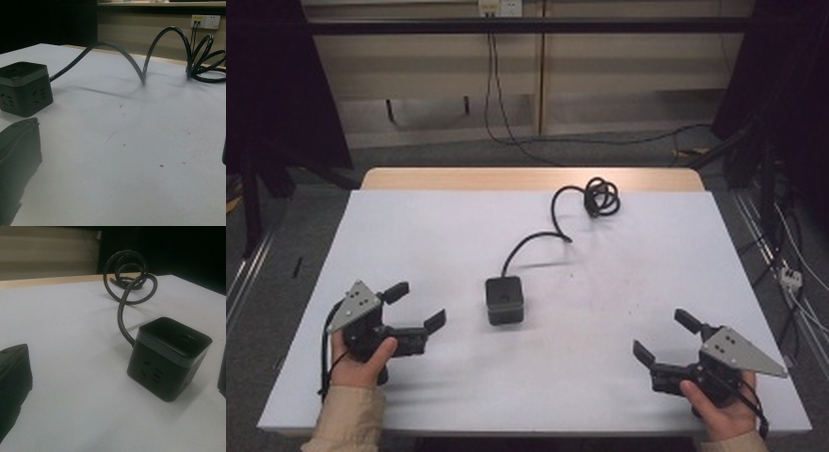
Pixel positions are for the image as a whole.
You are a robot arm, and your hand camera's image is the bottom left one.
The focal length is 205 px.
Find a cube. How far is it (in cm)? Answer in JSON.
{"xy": [168, 356], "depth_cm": 18.2}
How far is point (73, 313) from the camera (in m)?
0.33
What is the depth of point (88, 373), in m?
0.22
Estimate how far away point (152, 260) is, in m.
1.16
